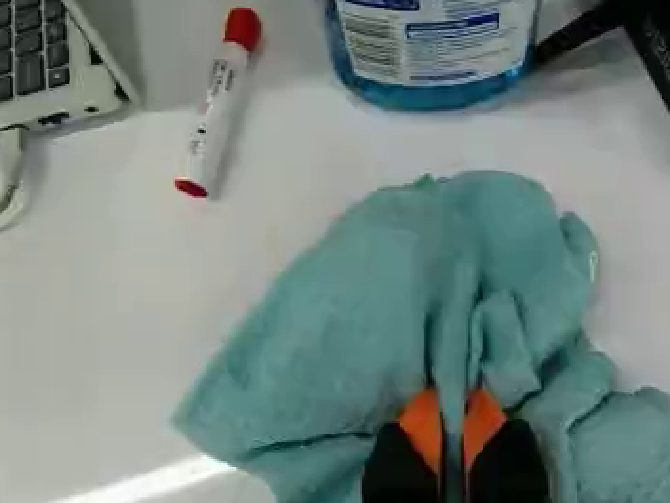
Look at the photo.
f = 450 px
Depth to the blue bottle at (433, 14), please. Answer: 218 mm.
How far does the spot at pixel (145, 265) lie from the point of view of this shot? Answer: 268 mm.
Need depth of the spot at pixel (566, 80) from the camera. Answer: 265 mm.
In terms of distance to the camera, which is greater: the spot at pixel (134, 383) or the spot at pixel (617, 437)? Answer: The spot at pixel (134, 383).
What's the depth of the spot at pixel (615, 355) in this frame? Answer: 191 mm.
